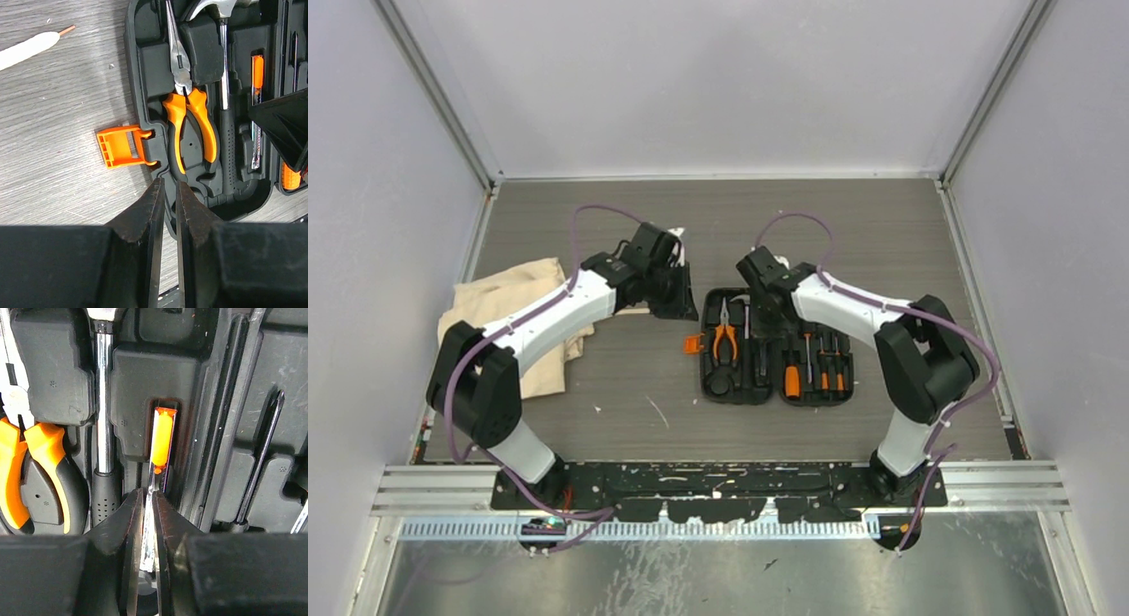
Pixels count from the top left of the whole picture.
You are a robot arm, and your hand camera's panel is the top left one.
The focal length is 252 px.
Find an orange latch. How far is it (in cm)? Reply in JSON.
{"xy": [122, 146], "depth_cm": 23.6}
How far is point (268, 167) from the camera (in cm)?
29.8
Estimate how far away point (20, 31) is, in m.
0.176
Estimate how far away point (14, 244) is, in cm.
3.2
